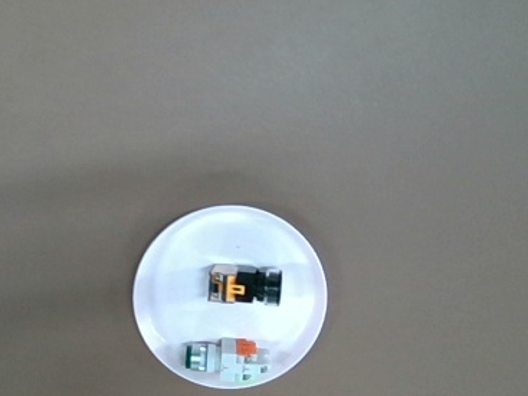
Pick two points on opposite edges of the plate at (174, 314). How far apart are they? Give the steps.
Physical span ≈ 18.6 cm
Opposite edges: (133, 297), (325, 297)
Span in pixels = 325 - 133 = 192 px
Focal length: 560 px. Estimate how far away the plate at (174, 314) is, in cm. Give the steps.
Distance from the camera = focal length × physical span / span in pixels = 560 × 18.6 / 192 = 54.2 cm
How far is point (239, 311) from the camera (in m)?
0.552
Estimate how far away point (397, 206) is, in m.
0.524
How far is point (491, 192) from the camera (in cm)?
51.9
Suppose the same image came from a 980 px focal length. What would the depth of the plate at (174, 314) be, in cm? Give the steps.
Distance from the camera = focal length × physical span / span in pixels = 980 × 18.6 / 192 = 94.9 cm
